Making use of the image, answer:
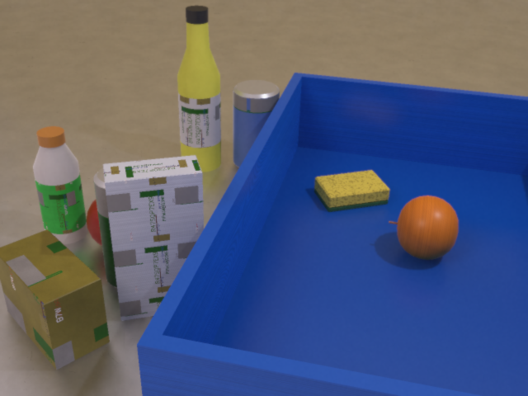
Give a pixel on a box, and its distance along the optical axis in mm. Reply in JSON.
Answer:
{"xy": [54, 298], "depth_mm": 557}

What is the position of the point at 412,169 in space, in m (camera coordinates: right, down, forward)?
(0.222, -0.043, 0.947)

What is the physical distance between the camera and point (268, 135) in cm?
76.3

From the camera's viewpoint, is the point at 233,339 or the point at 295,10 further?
the point at 295,10

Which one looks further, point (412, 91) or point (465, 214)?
point (412, 91)

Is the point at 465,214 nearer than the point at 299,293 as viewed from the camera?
No

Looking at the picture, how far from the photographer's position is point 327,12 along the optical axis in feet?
5.675

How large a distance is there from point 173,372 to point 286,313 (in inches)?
8.73

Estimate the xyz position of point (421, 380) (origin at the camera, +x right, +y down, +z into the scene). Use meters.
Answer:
(0.146, 0.170, 0.587)

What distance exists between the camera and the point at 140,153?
97.8 cm

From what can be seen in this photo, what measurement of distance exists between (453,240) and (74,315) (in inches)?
16.43

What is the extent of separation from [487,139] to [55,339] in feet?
2.172

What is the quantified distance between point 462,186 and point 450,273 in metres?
0.216

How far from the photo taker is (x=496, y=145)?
0.927 m

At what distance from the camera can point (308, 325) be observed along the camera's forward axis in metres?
0.648

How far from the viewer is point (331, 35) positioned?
1.543 m

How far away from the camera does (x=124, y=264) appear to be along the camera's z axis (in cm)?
61.5

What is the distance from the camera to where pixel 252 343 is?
24.54 inches
